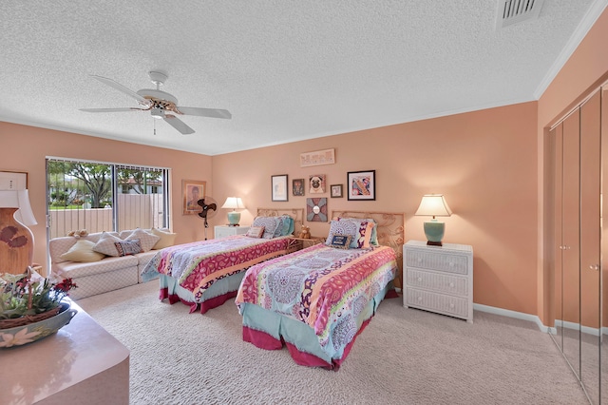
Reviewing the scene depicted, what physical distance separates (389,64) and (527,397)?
2817 mm

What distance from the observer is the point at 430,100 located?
9.74ft

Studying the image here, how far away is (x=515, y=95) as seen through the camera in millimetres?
2822

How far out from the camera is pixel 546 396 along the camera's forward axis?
1.77 m

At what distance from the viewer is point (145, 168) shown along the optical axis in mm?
5172

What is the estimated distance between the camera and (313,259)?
291 cm

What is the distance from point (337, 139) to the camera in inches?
170

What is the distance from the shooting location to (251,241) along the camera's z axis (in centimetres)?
400

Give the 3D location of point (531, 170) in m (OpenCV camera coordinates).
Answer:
(2.66, -0.37, 2.86)

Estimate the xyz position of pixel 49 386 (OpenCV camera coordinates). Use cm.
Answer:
(-88, 64, 85)

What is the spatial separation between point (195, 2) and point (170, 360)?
9.15 feet

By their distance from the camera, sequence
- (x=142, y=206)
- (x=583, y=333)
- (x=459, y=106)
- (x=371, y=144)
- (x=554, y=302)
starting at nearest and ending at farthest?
(x=583, y=333) < (x=554, y=302) < (x=459, y=106) < (x=371, y=144) < (x=142, y=206)

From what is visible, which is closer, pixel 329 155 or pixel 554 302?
pixel 554 302

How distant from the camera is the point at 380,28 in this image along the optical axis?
5.73ft

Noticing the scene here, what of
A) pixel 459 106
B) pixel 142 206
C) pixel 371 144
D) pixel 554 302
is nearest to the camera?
pixel 554 302

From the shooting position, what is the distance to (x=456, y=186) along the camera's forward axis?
3287 millimetres

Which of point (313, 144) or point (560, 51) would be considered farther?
point (313, 144)

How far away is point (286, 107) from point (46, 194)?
4.13 meters

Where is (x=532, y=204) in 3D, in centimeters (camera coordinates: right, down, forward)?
(268, 3, 286)

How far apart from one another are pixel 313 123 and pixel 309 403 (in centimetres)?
344

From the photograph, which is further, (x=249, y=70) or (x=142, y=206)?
(x=142, y=206)

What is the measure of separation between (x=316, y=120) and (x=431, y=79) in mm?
1676

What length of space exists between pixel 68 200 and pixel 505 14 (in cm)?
615
